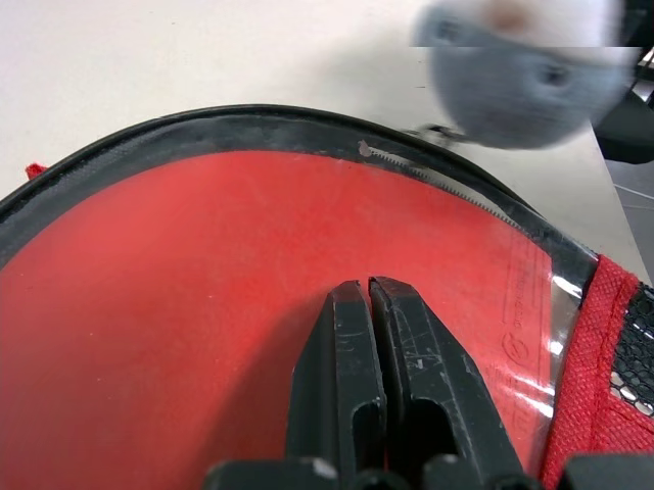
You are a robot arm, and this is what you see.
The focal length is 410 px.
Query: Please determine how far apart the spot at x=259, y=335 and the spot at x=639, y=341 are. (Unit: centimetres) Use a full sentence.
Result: Between the spot at x=259, y=335 and the spot at x=639, y=341, the distance is 10.8 cm.
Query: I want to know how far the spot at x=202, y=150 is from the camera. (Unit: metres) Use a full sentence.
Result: The spot at x=202, y=150 appears at a camera distance of 0.143 m.
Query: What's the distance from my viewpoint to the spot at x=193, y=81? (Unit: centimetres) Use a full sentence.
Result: In this image, the depth of the spot at x=193, y=81 is roughly 21.7 cm.
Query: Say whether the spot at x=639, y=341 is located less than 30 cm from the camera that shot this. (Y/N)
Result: Y.
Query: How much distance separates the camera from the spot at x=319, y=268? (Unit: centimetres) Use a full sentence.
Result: Seen from the camera, the spot at x=319, y=268 lies at a depth of 11.5 cm.
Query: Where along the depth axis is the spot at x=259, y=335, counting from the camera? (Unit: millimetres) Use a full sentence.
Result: Seen from the camera, the spot at x=259, y=335 lies at a depth of 100 mm.
